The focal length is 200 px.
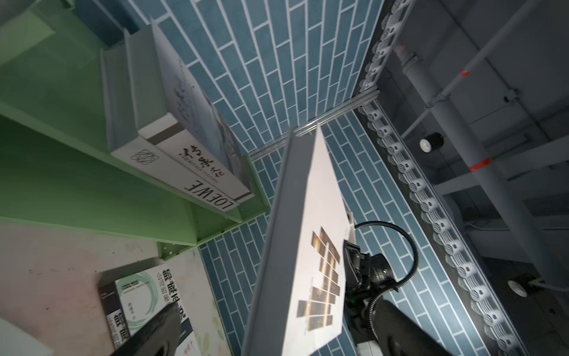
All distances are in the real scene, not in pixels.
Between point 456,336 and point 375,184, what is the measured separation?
0.56 metres

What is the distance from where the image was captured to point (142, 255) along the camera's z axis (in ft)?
1.80

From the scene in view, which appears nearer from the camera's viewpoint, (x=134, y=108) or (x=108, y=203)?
(x=134, y=108)

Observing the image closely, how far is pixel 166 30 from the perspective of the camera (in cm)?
35.6

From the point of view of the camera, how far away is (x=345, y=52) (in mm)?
594

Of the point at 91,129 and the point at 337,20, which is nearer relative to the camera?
the point at 91,129

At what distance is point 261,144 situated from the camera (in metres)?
0.89

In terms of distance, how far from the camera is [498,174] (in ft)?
5.91

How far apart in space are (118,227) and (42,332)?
0.17 metres

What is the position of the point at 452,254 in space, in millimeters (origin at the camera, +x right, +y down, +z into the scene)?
(643, 201, 725)

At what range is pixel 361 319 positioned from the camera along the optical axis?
1.271 ft

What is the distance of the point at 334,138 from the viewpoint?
869 millimetres

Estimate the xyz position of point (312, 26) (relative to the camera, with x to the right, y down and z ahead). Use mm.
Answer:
(85, -372, 473)

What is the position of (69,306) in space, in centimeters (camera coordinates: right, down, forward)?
(-37.3, 18.6, 35.6)

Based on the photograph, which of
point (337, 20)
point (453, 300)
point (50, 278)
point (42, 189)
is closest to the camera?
point (42, 189)

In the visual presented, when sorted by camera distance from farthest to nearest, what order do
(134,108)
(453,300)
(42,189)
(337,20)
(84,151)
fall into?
(453,300), (337,20), (42,189), (134,108), (84,151)

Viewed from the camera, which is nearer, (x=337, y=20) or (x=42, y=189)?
(x=42, y=189)

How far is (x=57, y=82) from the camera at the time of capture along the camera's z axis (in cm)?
19.8

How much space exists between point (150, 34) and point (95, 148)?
156mm

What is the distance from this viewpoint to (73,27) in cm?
25.4

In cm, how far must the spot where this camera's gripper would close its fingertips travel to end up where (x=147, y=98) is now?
24.6

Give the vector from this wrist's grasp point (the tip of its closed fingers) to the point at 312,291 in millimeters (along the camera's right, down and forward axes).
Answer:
(31, 25, 73)

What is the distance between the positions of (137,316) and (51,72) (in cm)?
43.1

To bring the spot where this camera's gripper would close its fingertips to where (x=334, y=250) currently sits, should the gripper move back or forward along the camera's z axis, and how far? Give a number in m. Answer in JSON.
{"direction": "forward", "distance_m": 0.148}

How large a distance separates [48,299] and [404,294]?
0.96 meters

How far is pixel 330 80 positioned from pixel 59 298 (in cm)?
85.1

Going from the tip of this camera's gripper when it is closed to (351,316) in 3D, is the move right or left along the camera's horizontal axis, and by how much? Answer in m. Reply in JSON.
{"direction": "right", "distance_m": 0.151}
